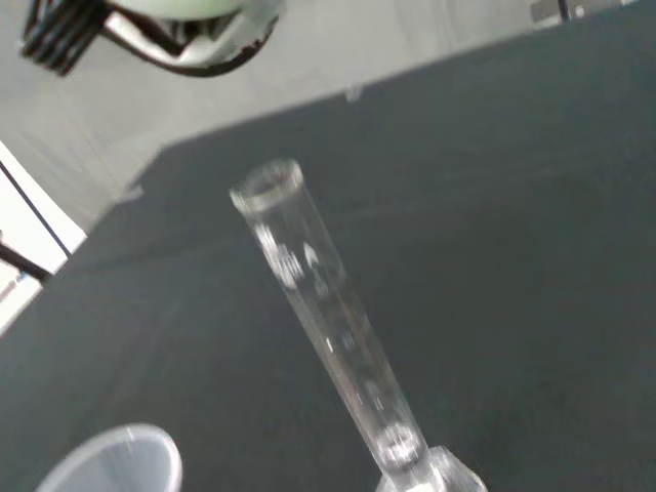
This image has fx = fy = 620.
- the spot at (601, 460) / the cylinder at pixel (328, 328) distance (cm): 16.4
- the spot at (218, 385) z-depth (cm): 47.5
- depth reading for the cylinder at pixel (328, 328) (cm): 25.2
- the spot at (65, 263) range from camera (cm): 78.1
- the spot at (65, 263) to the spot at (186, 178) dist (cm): 19.0
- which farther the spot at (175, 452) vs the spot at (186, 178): spot at (186, 178)
